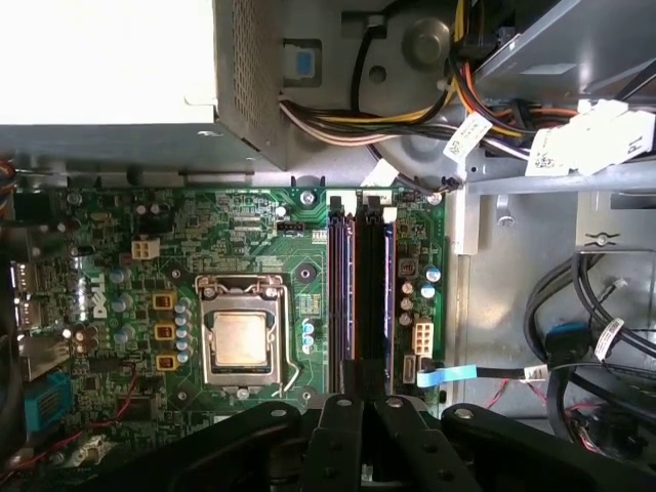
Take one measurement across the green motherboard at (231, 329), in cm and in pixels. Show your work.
True span ~ 24.3 cm
Edge pixels: (28, 334), (442, 324)
Span in pixels = sqrt((442 - 28)**2 + (334 - 324)**2) = 414 px
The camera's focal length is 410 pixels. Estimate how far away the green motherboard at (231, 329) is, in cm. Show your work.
Depth = focal length * true span / span in pixels = 410 * 24.3 / 414 = 24.1 cm
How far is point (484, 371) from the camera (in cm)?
23.3
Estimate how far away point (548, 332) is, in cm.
25.6
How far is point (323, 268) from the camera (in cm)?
23.5
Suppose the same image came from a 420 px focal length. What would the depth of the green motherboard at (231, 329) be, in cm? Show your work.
Depth = focal length * true span / span in pixels = 420 * 24.3 / 414 = 24.7 cm
